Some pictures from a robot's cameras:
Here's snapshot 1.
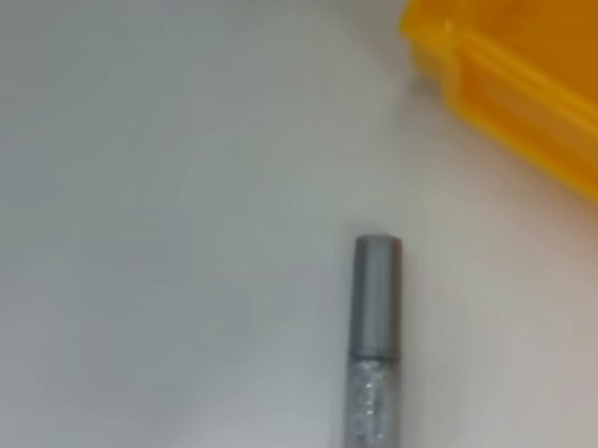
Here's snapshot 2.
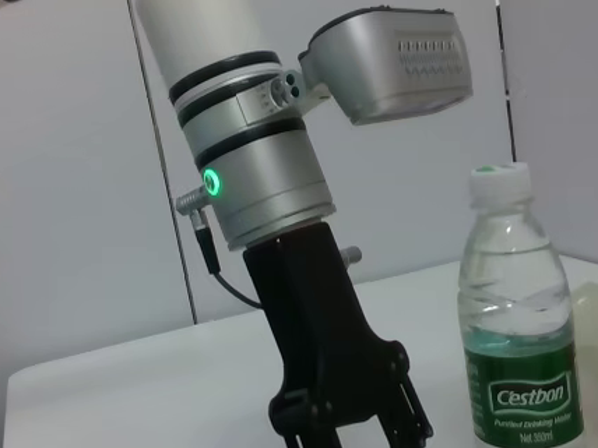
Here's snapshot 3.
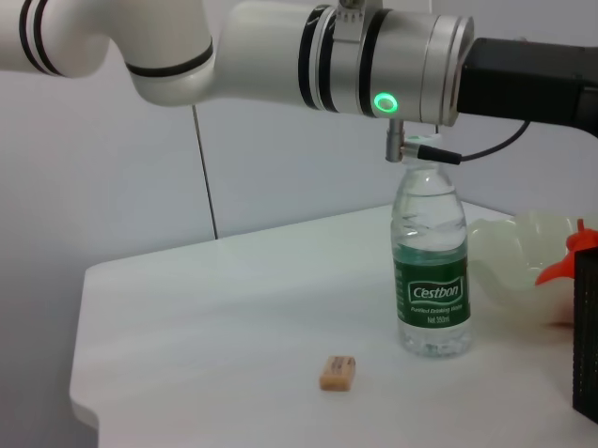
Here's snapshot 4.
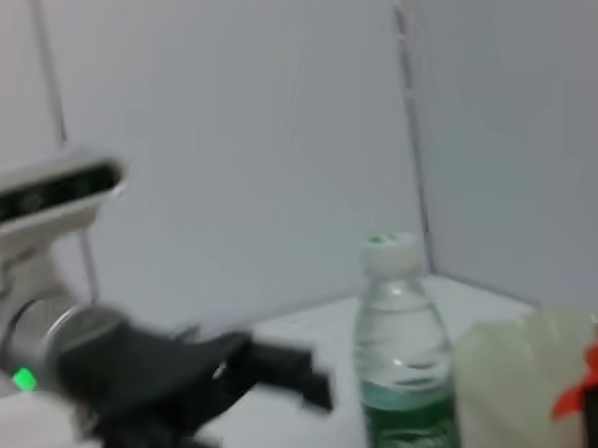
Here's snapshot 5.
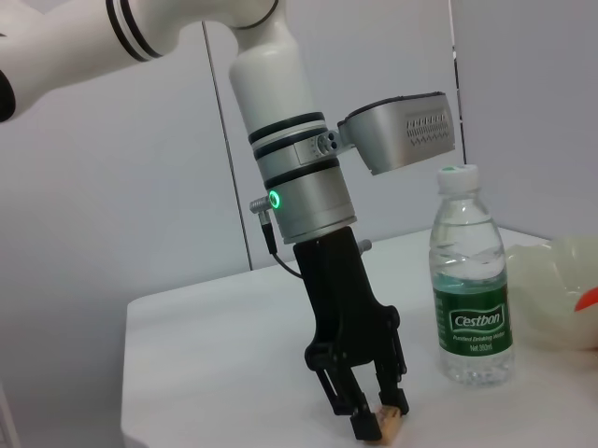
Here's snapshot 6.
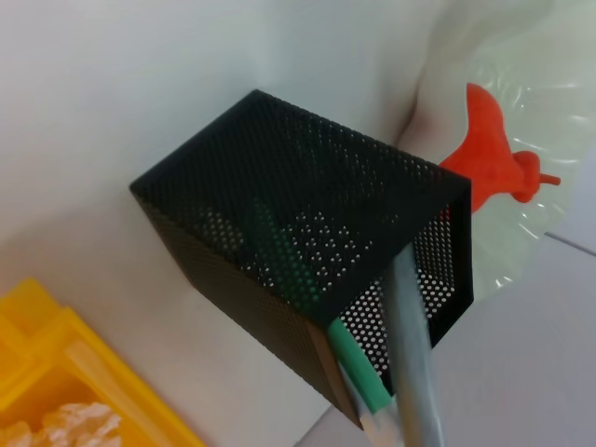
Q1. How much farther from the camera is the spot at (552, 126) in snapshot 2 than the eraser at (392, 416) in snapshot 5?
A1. 0.491 meters

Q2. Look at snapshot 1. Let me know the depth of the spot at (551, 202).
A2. 0.293 meters

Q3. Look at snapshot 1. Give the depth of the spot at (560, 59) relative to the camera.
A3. 0.298 meters

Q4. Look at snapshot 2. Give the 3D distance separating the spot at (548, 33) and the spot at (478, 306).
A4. 0.519 meters

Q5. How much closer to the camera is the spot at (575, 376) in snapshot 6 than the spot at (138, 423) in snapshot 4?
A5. 0.062 meters

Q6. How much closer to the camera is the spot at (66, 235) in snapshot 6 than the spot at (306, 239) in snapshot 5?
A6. 0.184 meters

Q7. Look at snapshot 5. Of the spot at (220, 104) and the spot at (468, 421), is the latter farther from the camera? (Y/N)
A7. N

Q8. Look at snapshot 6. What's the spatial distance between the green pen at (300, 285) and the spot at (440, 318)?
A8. 0.084 meters

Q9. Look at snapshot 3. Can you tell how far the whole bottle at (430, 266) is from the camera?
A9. 0.444 meters

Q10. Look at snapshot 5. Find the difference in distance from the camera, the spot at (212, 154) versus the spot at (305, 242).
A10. 0.467 meters

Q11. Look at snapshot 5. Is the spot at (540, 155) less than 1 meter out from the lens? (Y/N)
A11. Y

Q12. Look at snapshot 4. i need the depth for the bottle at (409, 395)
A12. 0.500 meters

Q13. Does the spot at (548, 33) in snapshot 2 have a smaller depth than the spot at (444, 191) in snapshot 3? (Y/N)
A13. N

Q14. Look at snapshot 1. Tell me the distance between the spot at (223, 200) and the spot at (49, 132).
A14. 0.056 meters

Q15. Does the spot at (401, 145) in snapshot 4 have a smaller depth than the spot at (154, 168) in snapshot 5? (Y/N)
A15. N

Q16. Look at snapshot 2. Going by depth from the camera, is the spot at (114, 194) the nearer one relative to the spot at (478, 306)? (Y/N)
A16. N

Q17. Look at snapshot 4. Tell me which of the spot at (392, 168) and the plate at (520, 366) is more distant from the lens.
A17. the spot at (392, 168)

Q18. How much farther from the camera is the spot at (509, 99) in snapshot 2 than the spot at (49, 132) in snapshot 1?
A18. 0.678 meters

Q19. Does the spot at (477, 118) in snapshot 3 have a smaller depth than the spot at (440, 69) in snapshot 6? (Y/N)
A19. N

